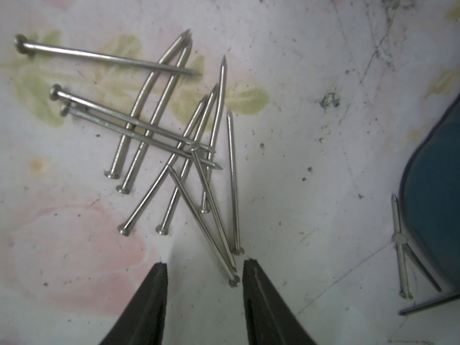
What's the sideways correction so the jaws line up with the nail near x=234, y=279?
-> 1.7 centimeters to the right
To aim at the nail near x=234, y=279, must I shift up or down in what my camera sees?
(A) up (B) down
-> (B) down
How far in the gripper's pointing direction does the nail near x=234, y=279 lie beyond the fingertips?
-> 1.6 centimeters
